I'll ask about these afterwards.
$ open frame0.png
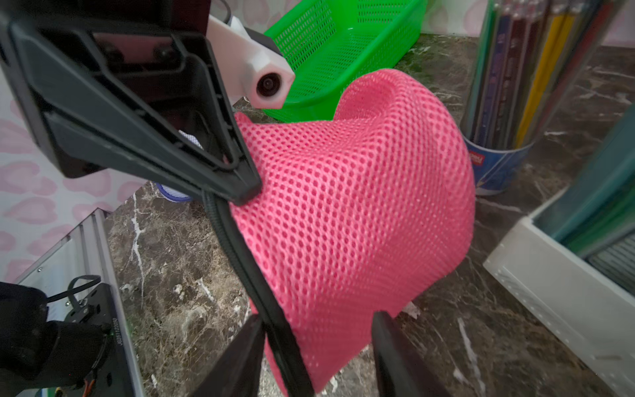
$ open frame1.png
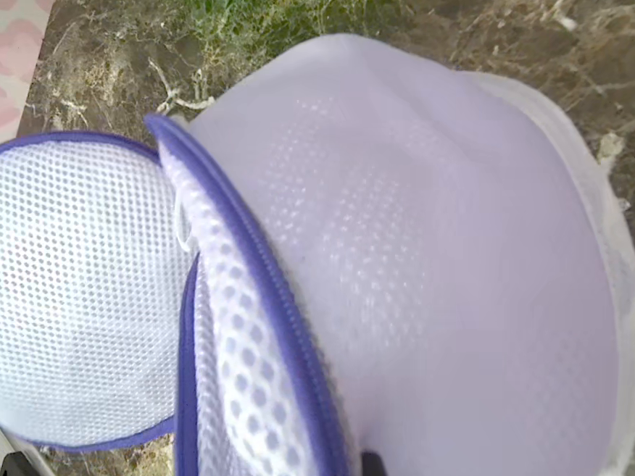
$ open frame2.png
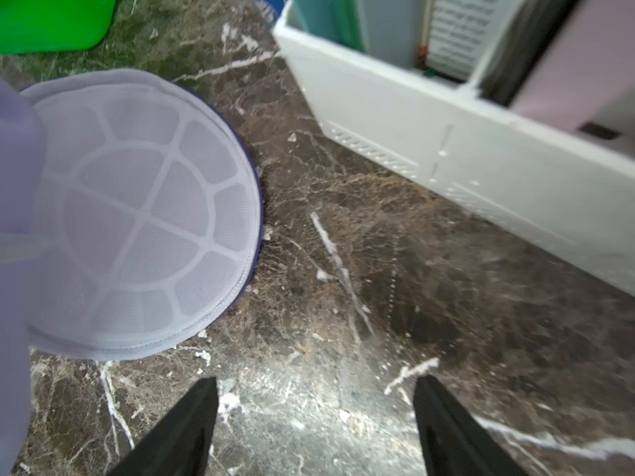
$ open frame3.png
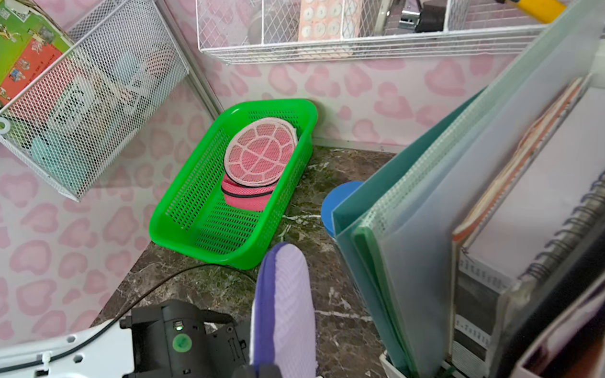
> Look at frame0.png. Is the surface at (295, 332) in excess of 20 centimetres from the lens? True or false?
False.
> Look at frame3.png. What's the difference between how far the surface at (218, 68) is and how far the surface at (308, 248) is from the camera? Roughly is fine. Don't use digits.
Eighteen centimetres.
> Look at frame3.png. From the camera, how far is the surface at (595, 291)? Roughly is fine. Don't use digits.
Sixteen centimetres.
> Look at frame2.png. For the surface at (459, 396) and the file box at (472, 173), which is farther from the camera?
The surface at (459, 396).
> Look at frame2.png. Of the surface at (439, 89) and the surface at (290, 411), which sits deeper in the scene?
The surface at (290, 411).
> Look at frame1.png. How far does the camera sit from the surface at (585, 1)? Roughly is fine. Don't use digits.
Twenty centimetres.
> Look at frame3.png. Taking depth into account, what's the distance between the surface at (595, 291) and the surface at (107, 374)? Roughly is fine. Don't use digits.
Twenty-seven centimetres.
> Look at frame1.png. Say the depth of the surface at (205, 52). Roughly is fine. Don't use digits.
Thirty-four centimetres.
